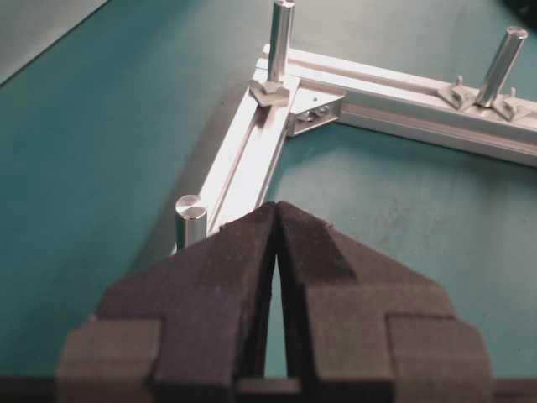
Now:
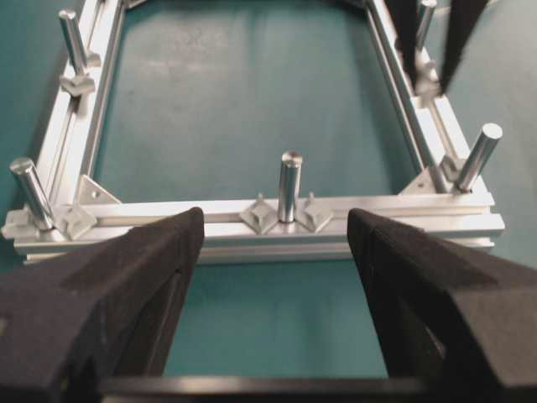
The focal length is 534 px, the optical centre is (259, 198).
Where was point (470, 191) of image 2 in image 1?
out of view
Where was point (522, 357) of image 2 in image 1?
on the gripper
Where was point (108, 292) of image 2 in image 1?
on the gripper
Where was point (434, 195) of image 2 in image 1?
out of view
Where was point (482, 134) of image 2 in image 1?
out of view
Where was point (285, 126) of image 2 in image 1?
out of view
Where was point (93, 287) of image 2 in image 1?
on the gripper
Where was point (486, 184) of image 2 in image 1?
out of view
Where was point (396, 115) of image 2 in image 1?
out of view
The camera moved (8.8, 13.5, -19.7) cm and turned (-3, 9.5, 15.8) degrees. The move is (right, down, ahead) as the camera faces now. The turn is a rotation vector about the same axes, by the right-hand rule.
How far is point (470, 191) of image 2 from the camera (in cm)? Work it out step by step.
Same point in image 1: out of view, so can't triangulate
Depth ≈ 35.8 cm
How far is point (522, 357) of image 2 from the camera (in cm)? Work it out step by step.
Same point in image 1: it moves with the camera, so can't triangulate
Depth ≈ 8.6 cm
